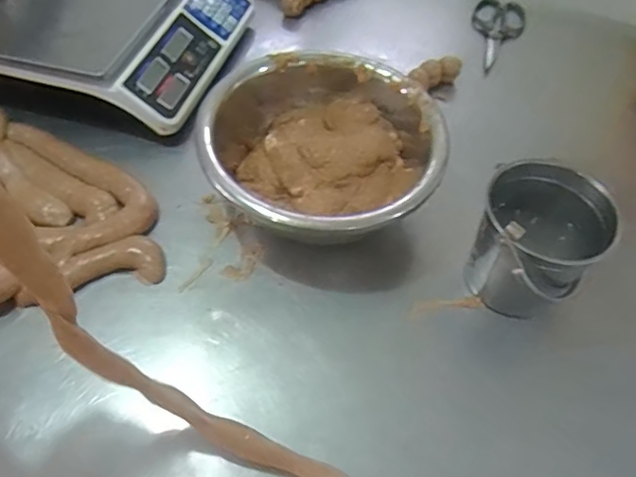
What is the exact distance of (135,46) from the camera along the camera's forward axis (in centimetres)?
73.2

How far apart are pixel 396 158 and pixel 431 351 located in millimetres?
254

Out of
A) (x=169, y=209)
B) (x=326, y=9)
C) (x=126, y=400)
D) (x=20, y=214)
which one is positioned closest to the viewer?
(x=20, y=214)

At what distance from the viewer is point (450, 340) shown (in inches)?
24.10

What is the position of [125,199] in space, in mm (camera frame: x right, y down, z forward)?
(-237, -48, 667)

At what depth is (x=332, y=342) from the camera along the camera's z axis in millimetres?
600

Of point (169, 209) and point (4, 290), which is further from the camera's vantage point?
point (169, 209)

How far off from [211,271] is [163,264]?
57 millimetres

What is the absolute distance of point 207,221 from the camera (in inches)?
26.86

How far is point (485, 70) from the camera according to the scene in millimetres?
890

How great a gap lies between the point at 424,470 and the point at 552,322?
236mm

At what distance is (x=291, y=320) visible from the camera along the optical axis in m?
0.614

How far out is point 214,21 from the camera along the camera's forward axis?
0.847m

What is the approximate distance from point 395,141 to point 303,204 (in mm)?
163

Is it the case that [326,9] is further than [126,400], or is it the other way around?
[326,9]

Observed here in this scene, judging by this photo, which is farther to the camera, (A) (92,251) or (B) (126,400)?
(A) (92,251)

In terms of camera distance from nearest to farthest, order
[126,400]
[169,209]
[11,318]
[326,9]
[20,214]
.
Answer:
[20,214] < [126,400] < [11,318] < [169,209] < [326,9]

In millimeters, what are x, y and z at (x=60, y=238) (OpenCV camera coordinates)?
(-304, -1, 639)

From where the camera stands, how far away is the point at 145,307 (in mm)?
615

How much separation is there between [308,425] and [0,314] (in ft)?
1.180

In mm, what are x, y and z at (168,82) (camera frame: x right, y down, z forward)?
(-207, -217, 755)

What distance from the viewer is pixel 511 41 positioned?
0.928m

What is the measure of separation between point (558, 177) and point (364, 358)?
0.936ft
